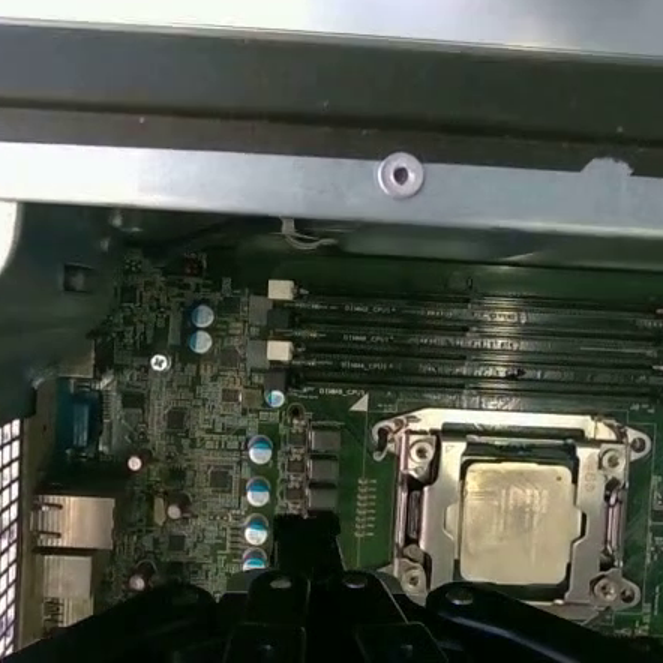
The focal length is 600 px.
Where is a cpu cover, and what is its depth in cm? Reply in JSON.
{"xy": [431, 521], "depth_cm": 21.0}
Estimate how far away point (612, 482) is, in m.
0.212
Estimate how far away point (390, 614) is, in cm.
10.1
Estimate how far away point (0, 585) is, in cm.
16.7
